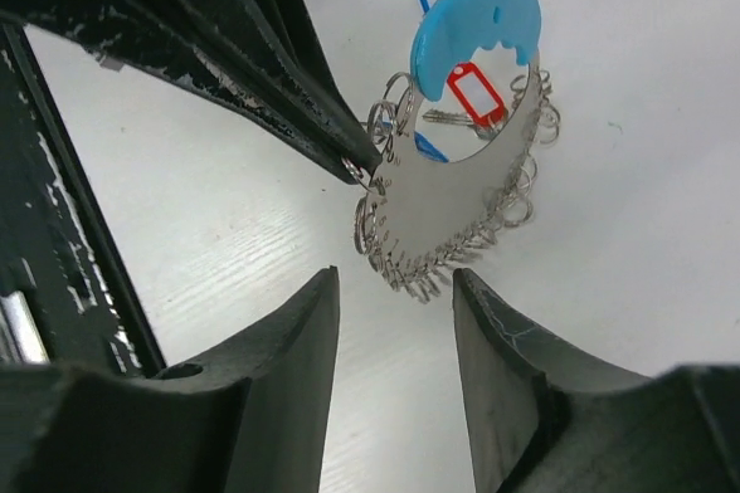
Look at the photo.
Q: For the red-tagged key at (471,87), what's the left/right correction for the gripper? A rough figure will do.
A: Right 46 millimetres.
Q: How far does the arm still need to advance before the fingertips are even with the red-tagged key at (471,87)? A rough figure will do.
A: 178 millimetres.
